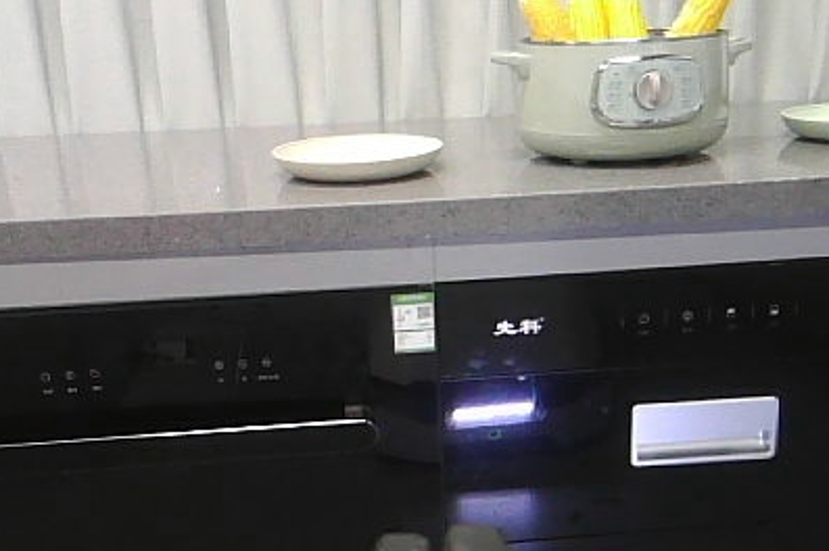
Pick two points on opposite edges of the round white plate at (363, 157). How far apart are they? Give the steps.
True span ~ 17.6 cm
Edge pixels: (274, 157), (433, 157)
Span in the image = 433 - 274 = 159 px
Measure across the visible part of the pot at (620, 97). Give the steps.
True span ~ 22.4 cm
Edge pixels: (521, 103), (728, 91)
Span in the image = sqrt((728 - 521)**2 + (103 - 91)**2) = 207 px
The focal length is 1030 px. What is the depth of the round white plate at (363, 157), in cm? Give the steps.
Distance = focal length * true span / span in the image = 1030 * 17.6 / 159 = 114.0 cm
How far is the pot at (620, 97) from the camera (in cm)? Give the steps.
Distance = focal length * true span / span in the image = 1030 * 22.4 / 207 = 111.5 cm
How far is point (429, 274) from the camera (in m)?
1.06
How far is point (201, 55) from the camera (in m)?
1.57
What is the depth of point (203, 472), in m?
1.10
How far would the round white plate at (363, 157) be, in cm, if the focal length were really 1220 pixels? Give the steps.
Distance = focal length * true span / span in the image = 1220 * 17.6 / 159 = 135.0 cm
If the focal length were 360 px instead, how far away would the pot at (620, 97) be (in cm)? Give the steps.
Distance = focal length * true span / span in the image = 360 * 22.4 / 207 = 39.0 cm
